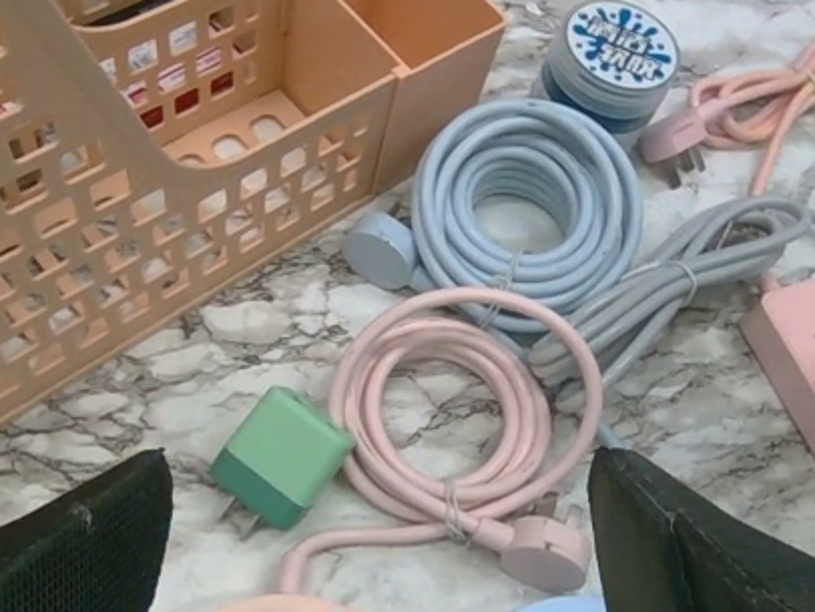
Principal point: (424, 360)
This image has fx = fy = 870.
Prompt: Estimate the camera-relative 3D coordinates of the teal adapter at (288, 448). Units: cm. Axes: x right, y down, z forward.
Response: (-5.4, 3.5, 34.4)

